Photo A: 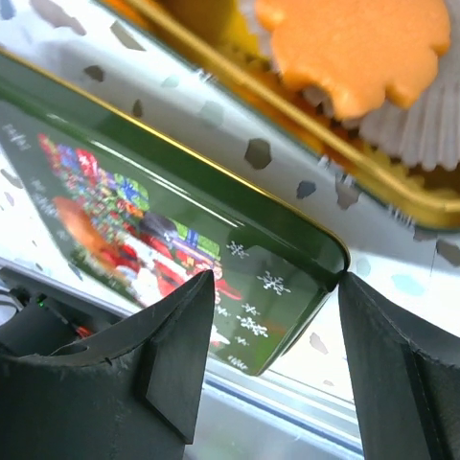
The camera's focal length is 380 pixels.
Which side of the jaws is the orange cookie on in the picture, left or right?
right
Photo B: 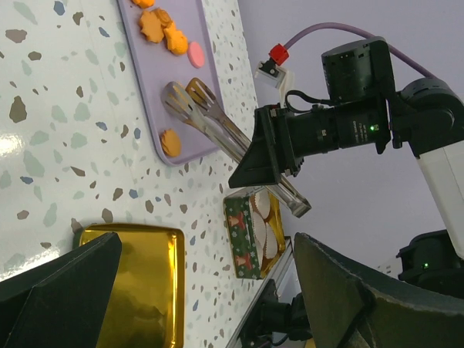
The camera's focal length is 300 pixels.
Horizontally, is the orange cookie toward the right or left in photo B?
left
